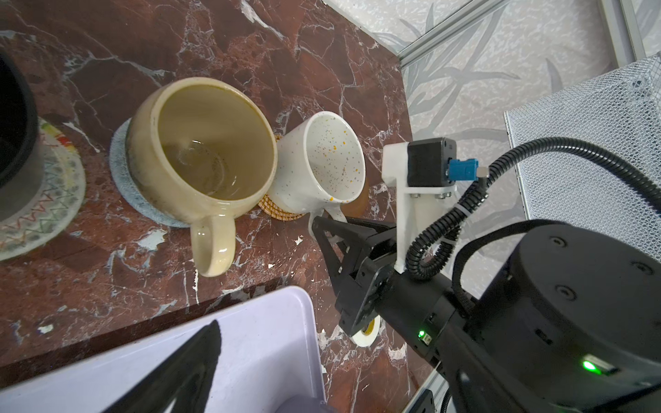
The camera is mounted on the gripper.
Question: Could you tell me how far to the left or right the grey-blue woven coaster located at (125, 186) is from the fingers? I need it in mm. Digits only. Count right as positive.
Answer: -167

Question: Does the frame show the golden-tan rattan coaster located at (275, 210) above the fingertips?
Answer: yes

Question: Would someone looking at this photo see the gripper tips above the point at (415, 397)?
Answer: yes

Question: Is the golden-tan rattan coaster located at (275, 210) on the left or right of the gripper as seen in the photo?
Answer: left

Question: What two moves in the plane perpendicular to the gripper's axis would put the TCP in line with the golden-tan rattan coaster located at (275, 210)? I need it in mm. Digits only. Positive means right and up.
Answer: [-64, -47]

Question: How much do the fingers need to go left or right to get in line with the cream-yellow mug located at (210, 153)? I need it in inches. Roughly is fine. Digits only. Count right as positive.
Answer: -5

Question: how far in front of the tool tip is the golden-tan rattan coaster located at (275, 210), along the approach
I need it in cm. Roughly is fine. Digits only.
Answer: 20

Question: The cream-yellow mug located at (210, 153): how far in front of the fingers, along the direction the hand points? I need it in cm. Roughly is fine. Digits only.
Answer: 17

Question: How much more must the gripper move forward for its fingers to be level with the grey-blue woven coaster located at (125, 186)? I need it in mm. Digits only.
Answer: 119

